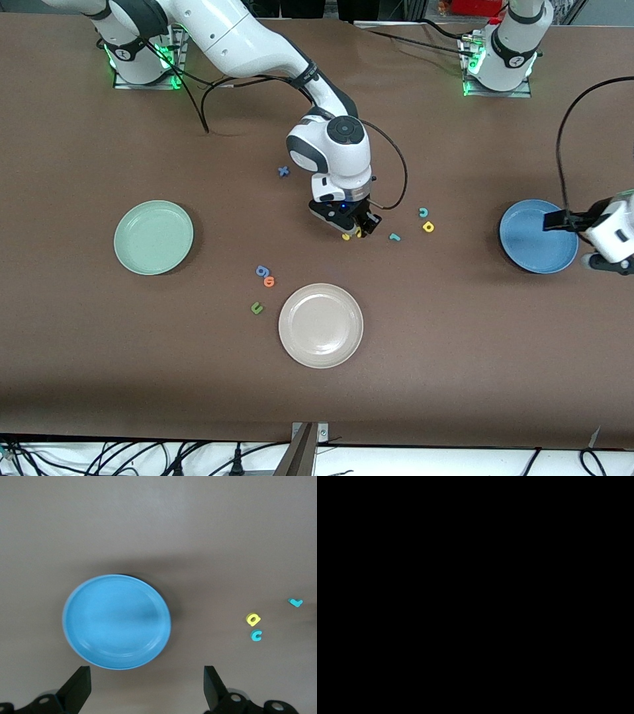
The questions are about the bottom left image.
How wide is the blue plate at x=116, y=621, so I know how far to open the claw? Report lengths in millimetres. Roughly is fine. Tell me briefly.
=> The blue plate at x=116, y=621: about 198 mm.
